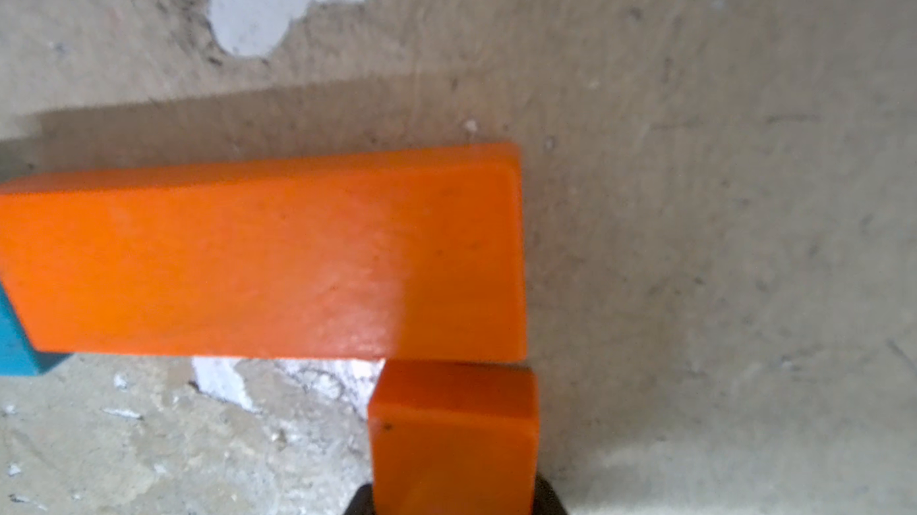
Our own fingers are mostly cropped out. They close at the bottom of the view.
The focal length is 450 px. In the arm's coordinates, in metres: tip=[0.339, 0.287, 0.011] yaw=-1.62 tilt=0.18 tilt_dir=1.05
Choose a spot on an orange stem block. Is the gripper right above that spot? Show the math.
Orange stem block: at (455, 440)
Where the gripper would land: (452, 506)
Error right in the image ≈ 0.002 m
Error up in the image ≈ 0.028 m
Image right, in the arm's axes = (cos(yaw), sin(yaw)) = (cos(-1.62), sin(-1.62)) = (-0.049, -0.999)
Image up, in the arm's axes = (-sin(yaw), cos(yaw)) = (0.999, -0.049)
Move = error right × image right + error up × image up = 0.002 × (-0.049, -0.999) + 0.028 × (0.999, -0.049) = (0.028, -0.003) m
Target = tip + move = (0.339, 0.287) + (0.028, -0.003) = (0.367, 0.284) m
Distance to move = √(0.028² + (-0.003)²) = 0.028 m
Lined up (within 0.02 m)? 0.028 ≥ 0.02, so no
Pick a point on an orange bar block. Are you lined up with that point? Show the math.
Orange bar block: at (260, 249)
Where the gripper would land: (452, 506)
Error right in the image ≈ -0.027 m
Error up in the image ≈ 0.059 m
Image right, in the arm's axes = (cos(yaw), sin(yaw)) = (cos(-1.62), sin(-1.62)) = (-0.049, -0.999)
Image up, in the arm's axes = (-sin(yaw), cos(yaw)) = (0.999, -0.049)
Move = error right × image right + error up × image up = -0.027 × (-0.049, -0.999) + 0.059 × (0.999, -0.049) = (0.060, 0.024) m
Target = tip + move = (0.339, 0.287) + (0.060, 0.024) = (0.399, 0.311) m
Distance to move = √(0.060² + 0.024²) = 0.065 m
Lined up (within 0.02 m)? 0.065 ≥ 0.02, so no
